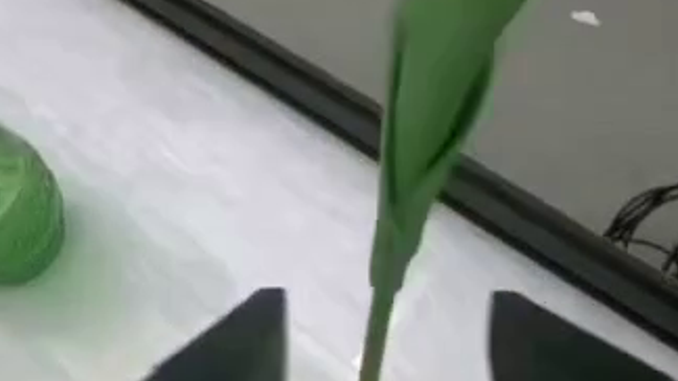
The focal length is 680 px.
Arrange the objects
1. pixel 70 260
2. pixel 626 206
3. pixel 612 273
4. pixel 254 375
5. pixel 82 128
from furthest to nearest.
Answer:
pixel 626 206, pixel 82 128, pixel 70 260, pixel 612 273, pixel 254 375

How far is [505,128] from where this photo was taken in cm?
140.3

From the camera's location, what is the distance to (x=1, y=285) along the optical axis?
1.065 ft

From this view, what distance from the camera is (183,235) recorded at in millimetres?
348

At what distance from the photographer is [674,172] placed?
1326mm

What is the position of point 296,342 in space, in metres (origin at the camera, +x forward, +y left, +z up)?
(0.318, 0.020, -0.072)

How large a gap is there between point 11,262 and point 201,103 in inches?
5.32

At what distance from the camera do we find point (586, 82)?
144.6cm

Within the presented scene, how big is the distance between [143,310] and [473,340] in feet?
0.524

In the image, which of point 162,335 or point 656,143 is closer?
point 162,335

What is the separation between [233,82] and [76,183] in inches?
4.08

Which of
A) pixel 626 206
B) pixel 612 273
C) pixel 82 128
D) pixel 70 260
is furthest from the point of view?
pixel 626 206

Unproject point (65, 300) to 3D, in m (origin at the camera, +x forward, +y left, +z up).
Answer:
(0.335, 0.137, -0.055)

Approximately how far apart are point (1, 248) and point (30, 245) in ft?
0.045

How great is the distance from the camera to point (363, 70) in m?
1.501

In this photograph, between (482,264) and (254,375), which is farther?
(482,264)

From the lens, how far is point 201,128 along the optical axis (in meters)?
0.377

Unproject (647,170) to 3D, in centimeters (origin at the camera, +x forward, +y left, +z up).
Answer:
(133.4, -60.5, 3.8)

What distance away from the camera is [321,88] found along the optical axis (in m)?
0.373

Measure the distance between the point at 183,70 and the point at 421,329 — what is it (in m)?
0.205

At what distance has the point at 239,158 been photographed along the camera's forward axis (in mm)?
368

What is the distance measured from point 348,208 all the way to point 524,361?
26.0 cm
